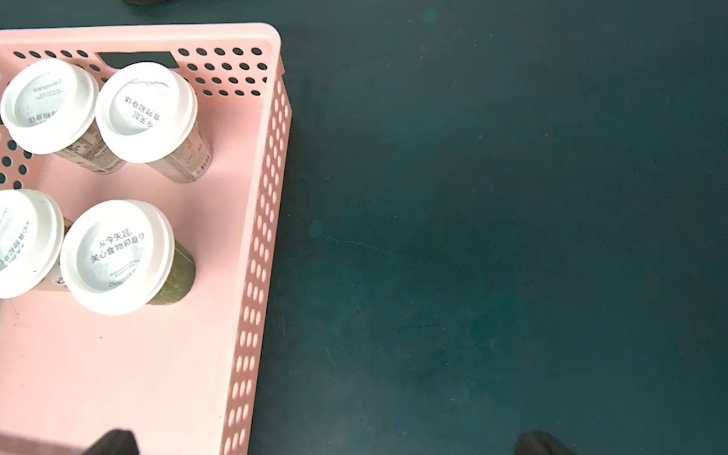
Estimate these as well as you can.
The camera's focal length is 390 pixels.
Query: Give an estimate of the distance between the surface at <388, 25> and the surface at <43, 0>. Answer in cm.
Result: 40.2cm
Query: Give an estimate of the distance between the surface at <27, 202> and the surface at <11, 264>. Answer in cm.
Result: 4.3cm
Query: Give an estimate of the distance between the surface at <190, 318> and the surface at <310, 352>. Answer in cm.
Result: 10.0cm
Query: Which is nearer in depth, the surface at <43, 0> or the surface at <11, 264>?
Result: the surface at <11, 264>
